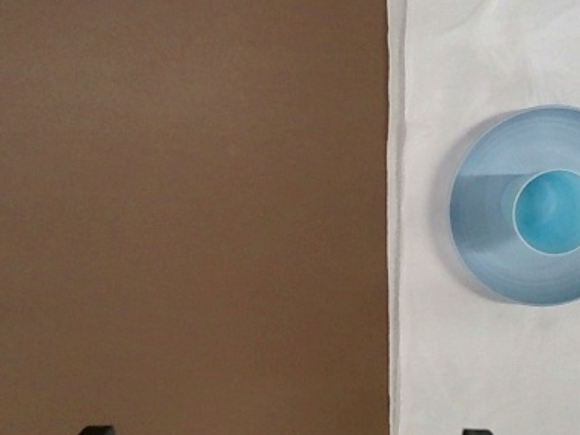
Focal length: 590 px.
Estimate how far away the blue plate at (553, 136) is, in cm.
59.0
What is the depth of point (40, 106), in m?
0.583
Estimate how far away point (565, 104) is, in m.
0.574
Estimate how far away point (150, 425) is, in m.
0.637
